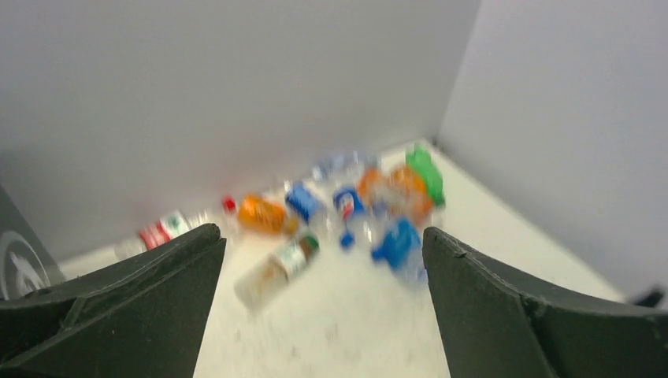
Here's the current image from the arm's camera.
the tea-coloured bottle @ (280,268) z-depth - 59.1 cm
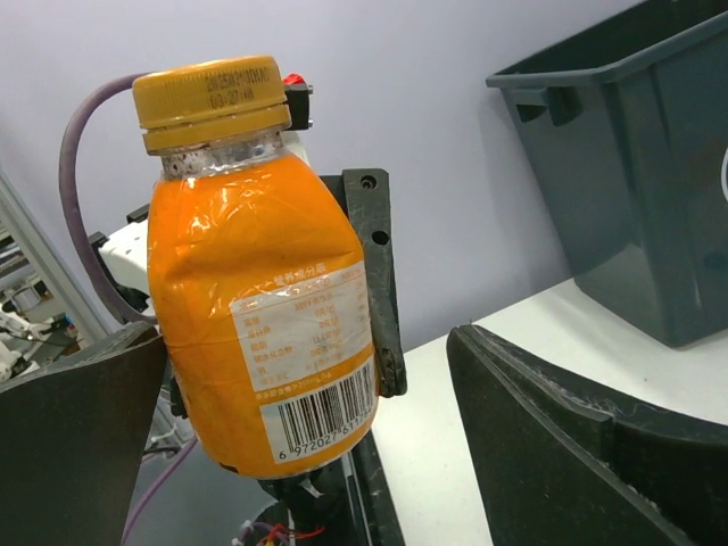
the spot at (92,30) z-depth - 60.3 cm
